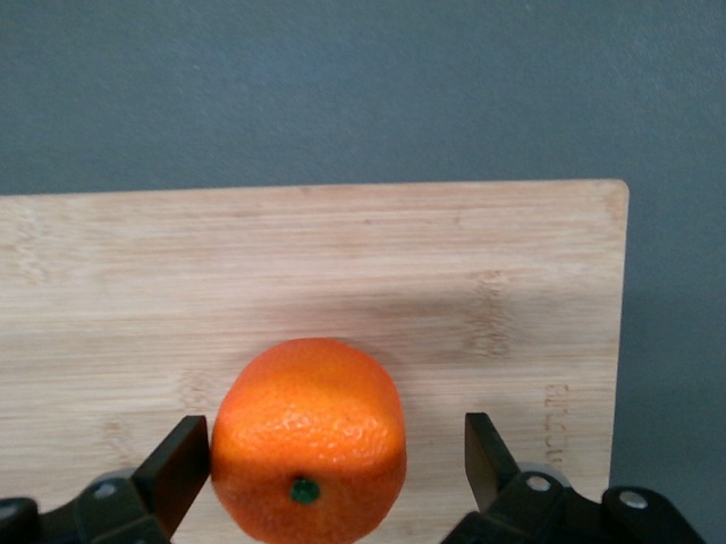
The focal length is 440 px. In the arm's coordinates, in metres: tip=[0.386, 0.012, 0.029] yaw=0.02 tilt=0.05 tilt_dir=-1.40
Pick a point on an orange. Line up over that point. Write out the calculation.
Orange: at (309, 435)
Spot straight below the gripper: (338, 442)
Gap right in the picture ~ -0.007 m
Gap up in the picture ~ 0.021 m
Picture right, in the arm's axes = (cos(yaw), sin(yaw)) = (cos(0.02), sin(0.02)) = (1.000, 0.020)
Picture up, in the arm's axes = (-sin(yaw), cos(yaw)) = (-0.020, 1.000)
Move = gap right * picture right + gap up * picture up = -0.007 * (1.000, 0.020) + 0.021 * (-0.020, 1.000) = (-0.007, 0.021) m
Target = tip + move = (0.386, 0.012) + (-0.007, 0.021) = (0.379, 0.033) m
Length of the move = sqrt((-0.007)**2 + 0.021**2) = 0.022 m
Lined up to begin with (within 0.02 m)? 0.022 >= 0.02, so no
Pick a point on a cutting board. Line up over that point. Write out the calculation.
Cutting board: at (480, 289)
Spot straight below the gripper: (338, 442)
Gap right in the picture ~ 0.057 m
Gap up in the picture ~ 0.054 m
Picture right, in the arm's axes = (cos(yaw), sin(yaw)) = (cos(0.02), sin(0.02)) = (1.000, 0.020)
Picture up, in the arm's axes = (-sin(yaw), cos(yaw)) = (-0.020, 1.000)
Move = gap right * picture right + gap up * picture up = 0.057 * (1.000, 0.020) + 0.054 * (-0.020, 1.000) = (0.056, 0.055) m
Target = tip + move = (0.386, 0.012) + (0.056, 0.055) = (0.442, 0.067) m
Length of the move = sqrt(0.056**2 + 0.055**2) = 0.078 m
Lined up to begin with (within 0.02 m)? 0.078 >= 0.02, so no
